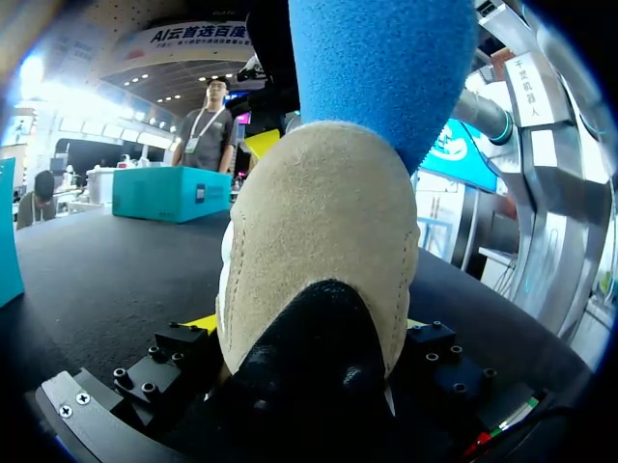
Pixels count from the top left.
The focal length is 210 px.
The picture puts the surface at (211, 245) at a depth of 318 mm.
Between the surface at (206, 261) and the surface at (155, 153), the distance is 6966 mm.
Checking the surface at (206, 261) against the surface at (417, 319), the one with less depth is the surface at (417, 319).
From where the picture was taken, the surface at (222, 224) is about 489 mm away.
